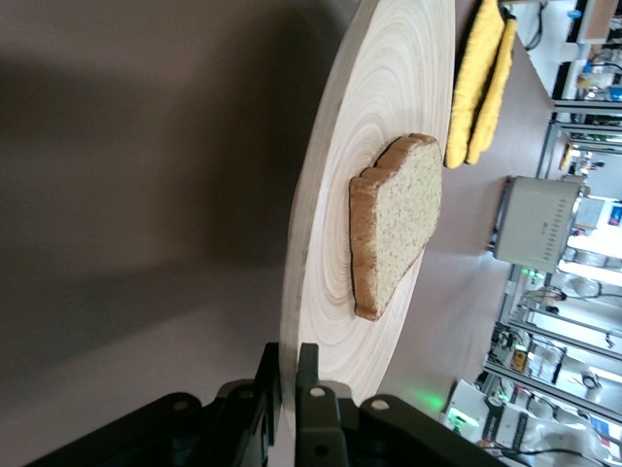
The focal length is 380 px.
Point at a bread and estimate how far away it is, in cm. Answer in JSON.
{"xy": [397, 224], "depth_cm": 27.4}
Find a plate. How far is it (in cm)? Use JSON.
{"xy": [389, 117], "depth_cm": 25.7}
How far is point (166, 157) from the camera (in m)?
0.193
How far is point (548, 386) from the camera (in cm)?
164.3
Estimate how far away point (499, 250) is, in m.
1.094
